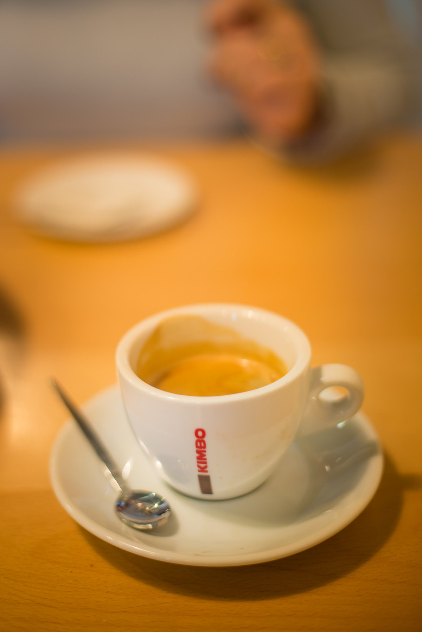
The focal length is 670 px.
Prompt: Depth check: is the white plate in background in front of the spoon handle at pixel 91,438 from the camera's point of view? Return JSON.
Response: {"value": false}

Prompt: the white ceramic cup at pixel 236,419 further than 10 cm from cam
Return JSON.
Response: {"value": true}

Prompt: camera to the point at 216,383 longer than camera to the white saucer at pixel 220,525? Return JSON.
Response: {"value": true}

